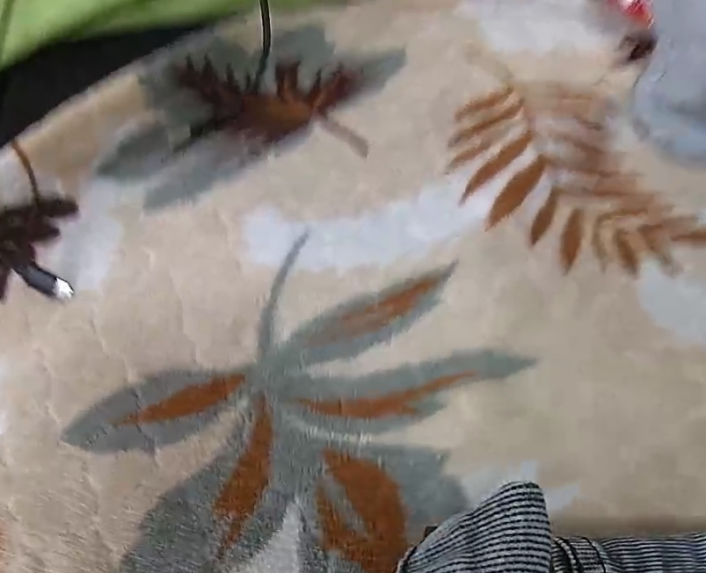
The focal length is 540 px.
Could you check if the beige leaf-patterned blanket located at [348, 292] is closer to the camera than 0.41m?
Yep.
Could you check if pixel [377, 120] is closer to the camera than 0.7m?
Yep.
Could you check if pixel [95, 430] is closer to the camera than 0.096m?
Nope.
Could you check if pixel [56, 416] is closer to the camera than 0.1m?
Nope.
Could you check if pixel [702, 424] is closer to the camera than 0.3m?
Yep.
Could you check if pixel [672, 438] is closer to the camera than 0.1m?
Nope.
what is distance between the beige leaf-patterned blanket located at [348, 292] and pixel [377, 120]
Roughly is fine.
Approximately 0.11m.
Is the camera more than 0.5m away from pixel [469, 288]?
Nope.
